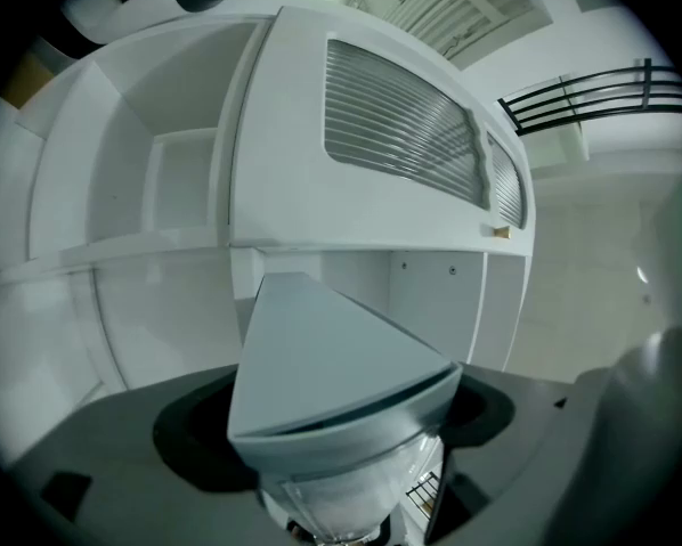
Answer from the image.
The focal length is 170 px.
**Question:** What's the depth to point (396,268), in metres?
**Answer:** about 0.438 metres

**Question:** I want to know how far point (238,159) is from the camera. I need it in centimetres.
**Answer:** about 9.0 centimetres

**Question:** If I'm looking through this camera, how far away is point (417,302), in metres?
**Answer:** about 0.372 metres

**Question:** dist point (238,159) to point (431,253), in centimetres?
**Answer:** about 34.8 centimetres

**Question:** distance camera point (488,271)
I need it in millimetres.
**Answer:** about 467 millimetres

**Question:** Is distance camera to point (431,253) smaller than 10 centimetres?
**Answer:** no

